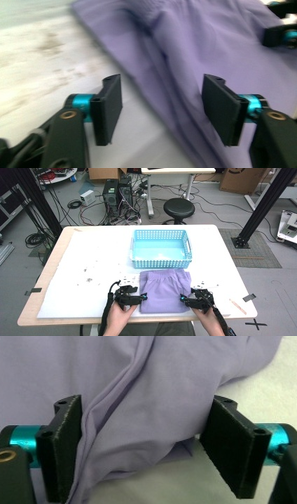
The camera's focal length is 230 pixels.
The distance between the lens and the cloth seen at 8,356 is 11.2 cm.
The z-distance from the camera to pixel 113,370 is 9.8 cm.
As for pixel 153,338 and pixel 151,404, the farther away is pixel 153,338.
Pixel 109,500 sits 9.5 cm from the camera.
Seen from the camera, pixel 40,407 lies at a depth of 10.0 cm.
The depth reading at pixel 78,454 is 8.5 cm.
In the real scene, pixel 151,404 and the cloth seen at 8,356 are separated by 8.4 cm, point to point.
